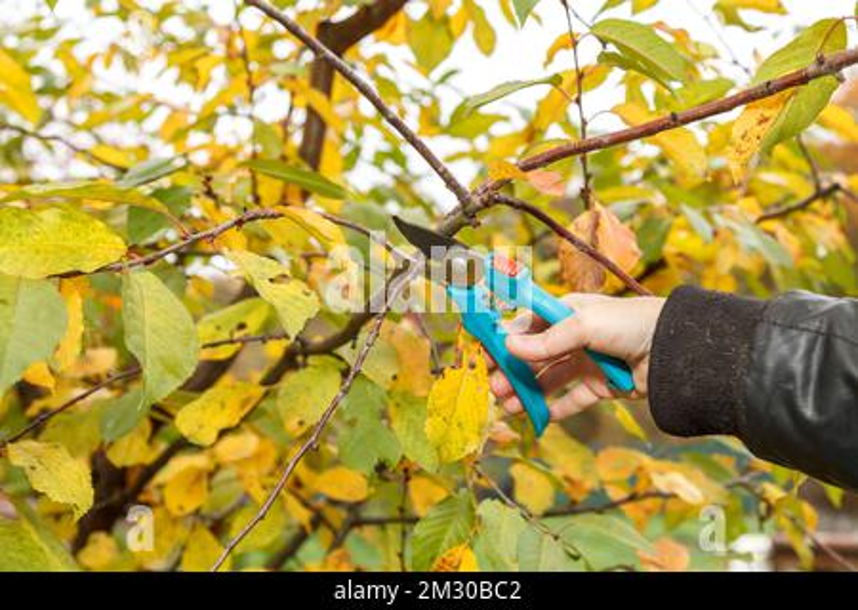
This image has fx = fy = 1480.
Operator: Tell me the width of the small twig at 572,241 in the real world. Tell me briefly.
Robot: Looks like 0.7 cm.
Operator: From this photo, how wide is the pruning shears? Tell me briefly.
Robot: Just about 5.9 cm.
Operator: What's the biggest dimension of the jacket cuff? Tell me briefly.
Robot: I make the jacket cuff about 9.5 cm.
